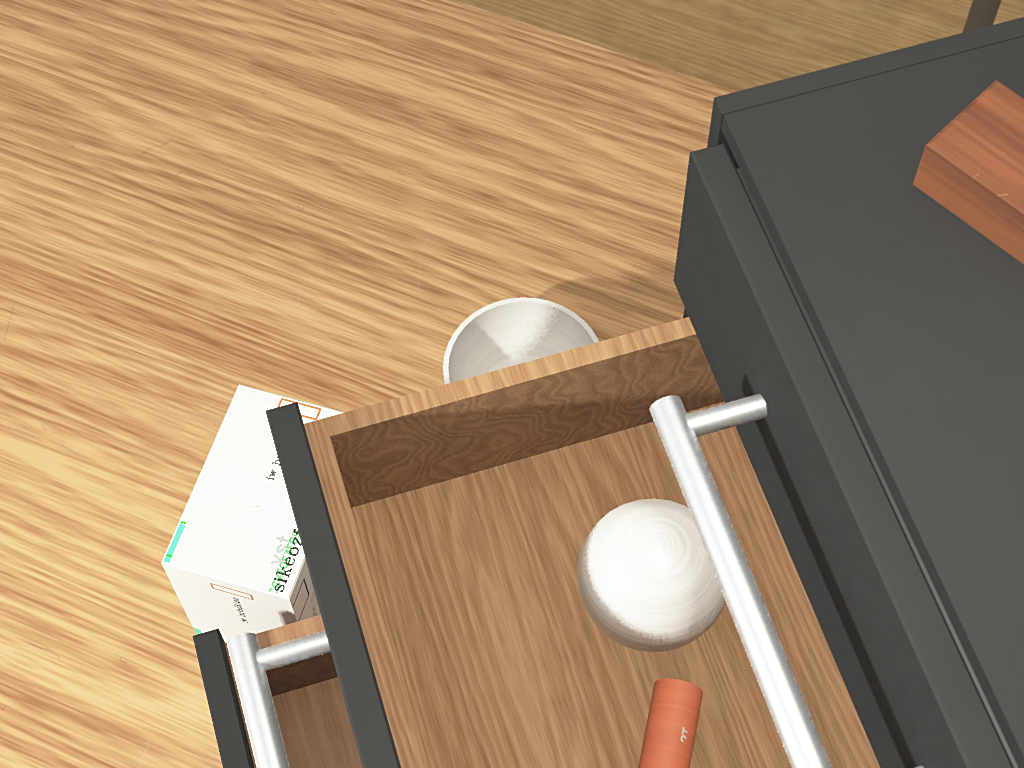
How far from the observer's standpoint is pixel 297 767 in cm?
81.0

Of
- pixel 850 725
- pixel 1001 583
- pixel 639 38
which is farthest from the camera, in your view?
pixel 639 38

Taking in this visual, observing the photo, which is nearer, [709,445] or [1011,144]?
[1011,144]

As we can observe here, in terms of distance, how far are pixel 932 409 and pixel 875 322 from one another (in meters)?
0.033

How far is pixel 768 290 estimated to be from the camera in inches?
20.70

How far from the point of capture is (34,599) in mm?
961

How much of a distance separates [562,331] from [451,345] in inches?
2.75

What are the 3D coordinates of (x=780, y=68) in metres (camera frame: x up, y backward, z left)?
(0.385, -2.067, -0.327)

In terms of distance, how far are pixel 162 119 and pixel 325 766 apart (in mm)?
499

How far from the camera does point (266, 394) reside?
82.6cm

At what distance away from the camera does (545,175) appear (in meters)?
1.100

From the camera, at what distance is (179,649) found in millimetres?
946

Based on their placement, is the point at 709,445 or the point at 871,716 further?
the point at 709,445

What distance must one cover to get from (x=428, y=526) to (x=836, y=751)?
0.178m

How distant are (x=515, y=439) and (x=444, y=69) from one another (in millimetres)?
531

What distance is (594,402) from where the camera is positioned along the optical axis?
663mm

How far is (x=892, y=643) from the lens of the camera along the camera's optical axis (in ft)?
1.595

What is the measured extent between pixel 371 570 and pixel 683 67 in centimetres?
150.3

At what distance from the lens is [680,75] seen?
113.8cm

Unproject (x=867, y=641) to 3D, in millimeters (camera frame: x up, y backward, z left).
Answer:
(-77, -509, -107)

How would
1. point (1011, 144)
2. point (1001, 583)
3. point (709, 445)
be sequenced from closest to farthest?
point (1001, 583) → point (1011, 144) → point (709, 445)

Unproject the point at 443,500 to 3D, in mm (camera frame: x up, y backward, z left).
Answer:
(-47, -678, 27)

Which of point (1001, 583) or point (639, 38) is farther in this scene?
point (639, 38)
